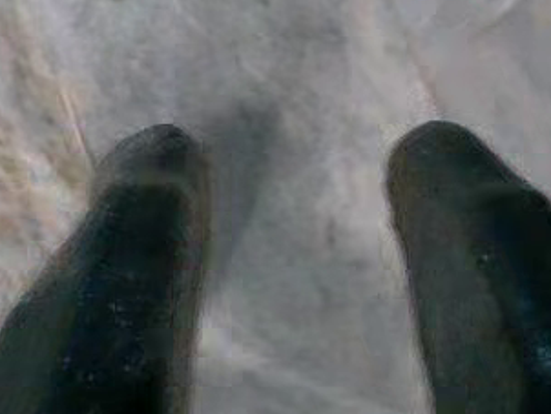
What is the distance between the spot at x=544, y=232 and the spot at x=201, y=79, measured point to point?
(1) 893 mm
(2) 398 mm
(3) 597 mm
3
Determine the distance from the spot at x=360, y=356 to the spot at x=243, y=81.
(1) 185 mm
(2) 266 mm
2
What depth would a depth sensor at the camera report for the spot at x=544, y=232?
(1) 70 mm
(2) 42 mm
1
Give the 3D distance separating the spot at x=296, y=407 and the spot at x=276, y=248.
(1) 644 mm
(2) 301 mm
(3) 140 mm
3
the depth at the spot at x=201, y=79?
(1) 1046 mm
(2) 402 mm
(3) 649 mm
3
